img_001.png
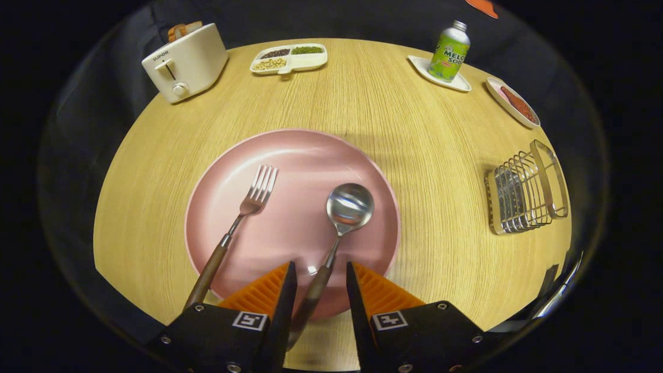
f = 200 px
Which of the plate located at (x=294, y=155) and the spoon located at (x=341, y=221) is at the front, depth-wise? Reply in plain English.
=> The closer one is the spoon.
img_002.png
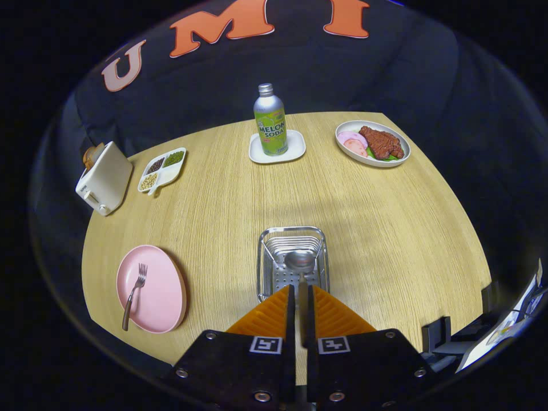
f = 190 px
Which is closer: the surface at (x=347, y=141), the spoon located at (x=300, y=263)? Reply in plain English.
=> The spoon located at (x=300, y=263) sits closer.
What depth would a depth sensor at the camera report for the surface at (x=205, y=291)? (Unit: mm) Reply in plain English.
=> Somewhere near 264 millimeters.
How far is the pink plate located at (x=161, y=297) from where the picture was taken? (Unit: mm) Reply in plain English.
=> Somewhere near 259 millimeters.
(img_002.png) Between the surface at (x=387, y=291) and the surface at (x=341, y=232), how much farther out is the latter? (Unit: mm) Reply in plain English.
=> 80 millimeters more distance.
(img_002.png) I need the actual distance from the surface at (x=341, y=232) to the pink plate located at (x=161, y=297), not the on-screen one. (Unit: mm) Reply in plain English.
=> ~356 millimeters
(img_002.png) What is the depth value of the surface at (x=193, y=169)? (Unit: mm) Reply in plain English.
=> About 467 millimeters.
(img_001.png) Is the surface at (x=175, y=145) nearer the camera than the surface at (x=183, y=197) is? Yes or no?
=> No.
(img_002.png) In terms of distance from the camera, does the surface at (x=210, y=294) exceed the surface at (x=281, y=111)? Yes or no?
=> No.
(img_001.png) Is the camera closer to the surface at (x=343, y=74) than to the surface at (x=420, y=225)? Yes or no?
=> No.
